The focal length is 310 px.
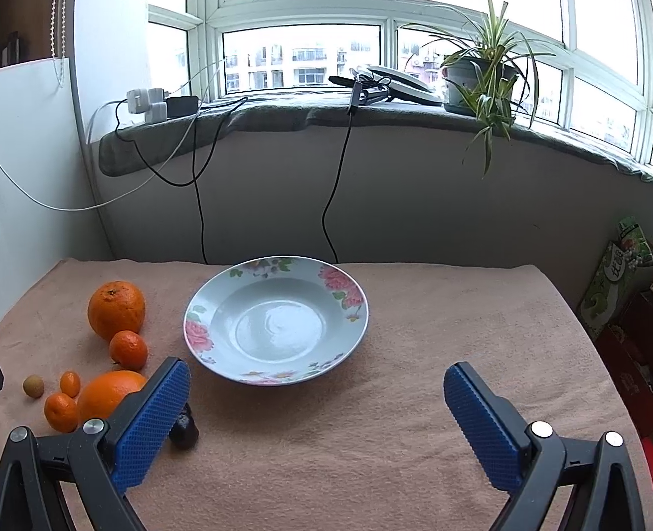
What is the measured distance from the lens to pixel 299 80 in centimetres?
107.5

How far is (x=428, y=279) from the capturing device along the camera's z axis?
372 mm

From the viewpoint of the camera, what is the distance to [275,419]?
0.719 feet

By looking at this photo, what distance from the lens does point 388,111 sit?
0.42 meters

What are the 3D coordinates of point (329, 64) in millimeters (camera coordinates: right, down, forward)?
(20, -802, 1036)

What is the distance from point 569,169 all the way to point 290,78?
1046 mm

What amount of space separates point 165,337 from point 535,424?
1.062 feet

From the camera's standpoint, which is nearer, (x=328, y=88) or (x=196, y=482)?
(x=196, y=482)

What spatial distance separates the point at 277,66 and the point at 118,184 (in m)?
0.87

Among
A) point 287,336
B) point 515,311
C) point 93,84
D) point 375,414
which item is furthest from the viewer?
point 93,84

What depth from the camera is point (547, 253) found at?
540 mm

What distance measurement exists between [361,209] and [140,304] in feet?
1.19

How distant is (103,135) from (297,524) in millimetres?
694

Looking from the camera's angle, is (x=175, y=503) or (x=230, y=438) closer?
(x=175, y=503)

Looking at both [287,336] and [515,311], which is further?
[515,311]

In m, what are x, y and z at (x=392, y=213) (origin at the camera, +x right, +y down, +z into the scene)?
(0.110, -0.088, 0.503)

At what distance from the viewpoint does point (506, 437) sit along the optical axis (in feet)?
0.20

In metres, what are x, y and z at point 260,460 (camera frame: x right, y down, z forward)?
(-0.047, 0.141, 0.186)

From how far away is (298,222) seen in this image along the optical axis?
20.24 inches

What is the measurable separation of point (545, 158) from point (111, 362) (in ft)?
2.36

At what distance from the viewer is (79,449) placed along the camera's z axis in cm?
4.6

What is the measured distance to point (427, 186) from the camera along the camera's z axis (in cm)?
47.8

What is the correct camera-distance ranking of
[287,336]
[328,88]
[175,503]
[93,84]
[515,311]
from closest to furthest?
[175,503]
[287,336]
[515,311]
[93,84]
[328,88]
